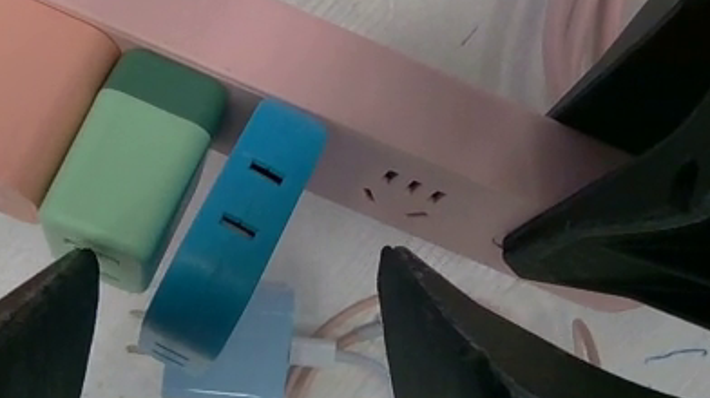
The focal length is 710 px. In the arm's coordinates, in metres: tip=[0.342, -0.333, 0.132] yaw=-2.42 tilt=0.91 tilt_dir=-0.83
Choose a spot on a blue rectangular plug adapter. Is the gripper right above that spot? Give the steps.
Blue rectangular plug adapter: at (232, 227)
Spot straight below the gripper: (240, 257)
Gap right in the picture ≈ 0.000 m
Gap up in the picture ≈ 0.007 m
Picture right, in the arm's axes = (cos(yaw), sin(yaw)) = (cos(-2.42), sin(-2.42)) = (-0.751, -0.661)
Picture up, in the arm's axes = (-sin(yaw), cos(yaw)) = (0.661, -0.751)
Move = gap right × picture right + gap up × picture up = 0.000 × (-0.751, -0.661) + 0.007 × (0.661, -0.751) = (0.005, -0.005) m
Target = tip + move = (0.342, -0.333) + (0.005, -0.005) = (0.347, -0.338) m
Length of the move = √(0.005² + (-0.005)²) = 0.007 m
Lined up (within 0.02 m)? 0.007 < 0.02, so yes
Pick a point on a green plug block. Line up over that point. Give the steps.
Green plug block: at (133, 172)
Spot straight below the gripper: (240, 257)
Gap right in the picture ≈ -0.022 m
Gap up in the picture ≈ 0.017 m
Picture right, in the arm's axes = (cos(yaw), sin(yaw)) = (cos(-2.42), sin(-2.42)) = (-0.751, -0.661)
Picture up, in the arm's axes = (-sin(yaw), cos(yaw)) = (0.661, -0.751)
Move = gap right × picture right + gap up × picture up = -0.022 × (-0.751, -0.661) + 0.017 × (0.661, -0.751) = (0.028, 0.002) m
Target = tip + move = (0.342, -0.333) + (0.028, 0.002) = (0.370, -0.331) m
Length of the move = √(0.028² + 0.002²) = 0.028 m
Lined up before the move (within 0.02 m)? 0.028 ≥ 0.02, so no
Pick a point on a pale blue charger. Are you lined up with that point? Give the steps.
Pale blue charger: at (232, 377)
Spot straight below the gripper: (240, 257)
Gap right in the picture ≈ -0.007 m
Gap up in the picture ≈ -0.049 m
Picture right, in the arm's axes = (cos(yaw), sin(yaw)) = (cos(-2.42), sin(-2.42)) = (-0.751, -0.661)
Picture up, in the arm's axes = (-sin(yaw), cos(yaw)) = (0.661, -0.751)
Move = gap right × picture right + gap up × picture up = -0.007 × (-0.751, -0.661) + (-0.049) × (0.661, -0.751) = (-0.027, 0.041) m
Target = tip + move = (0.342, -0.333) + (-0.027, 0.041) = (0.315, -0.292) m
Length of the move = √((-0.027)² + 0.041²) = 0.049 m
Lined up (within 0.02 m)? 0.049 ≥ 0.02, so no
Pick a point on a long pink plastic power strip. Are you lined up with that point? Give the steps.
Long pink plastic power strip: at (287, 66)
Spot straight below the gripper: (240, 257)
Gap right in the picture ≈ 0.010 m
Gap up in the picture ≈ 0.042 m
Picture right, in the arm's axes = (cos(yaw), sin(yaw)) = (cos(-2.42), sin(-2.42)) = (-0.751, -0.661)
Picture up, in the arm's axes = (-sin(yaw), cos(yaw)) = (0.661, -0.751)
Move = gap right × picture right + gap up × picture up = 0.010 × (-0.751, -0.661) + 0.042 × (0.661, -0.751) = (0.020, -0.038) m
Target = tip + move = (0.342, -0.333) + (0.020, -0.038) = (0.362, -0.371) m
Length of the move = √(0.020² + (-0.038)²) = 0.043 m
Lined up (within 0.02 m)? 0.043 ≥ 0.02, so no
